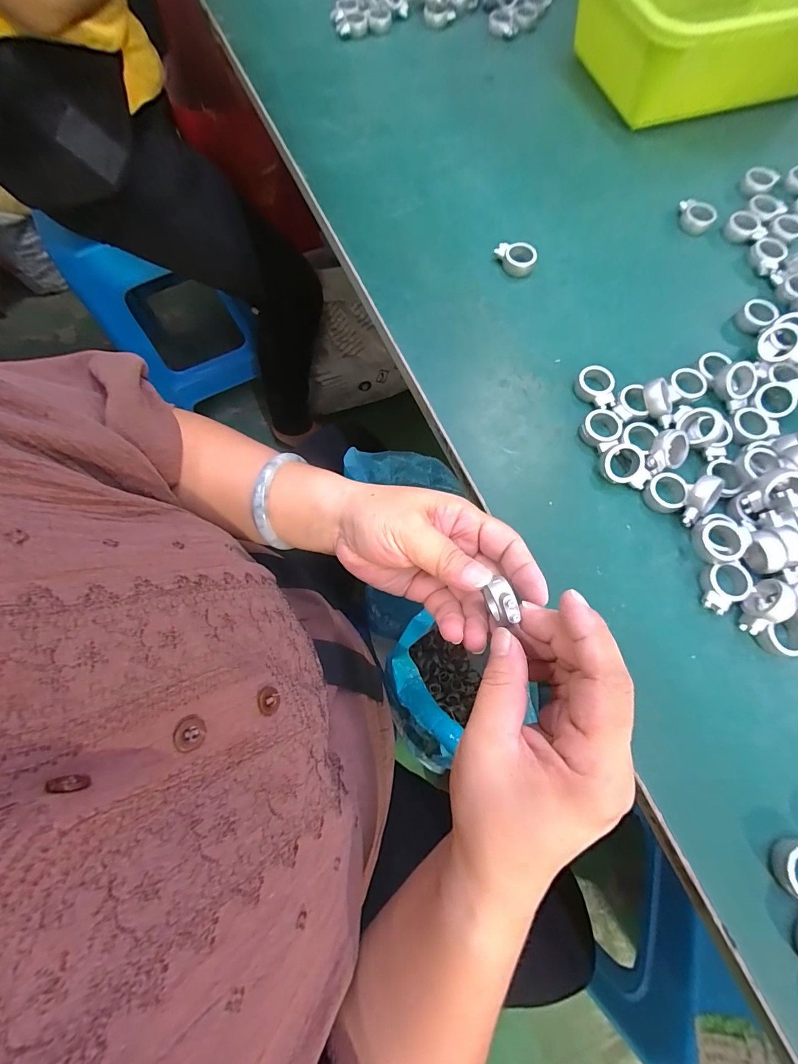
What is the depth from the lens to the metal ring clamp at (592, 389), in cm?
28.9
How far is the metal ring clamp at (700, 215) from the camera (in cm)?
34.4
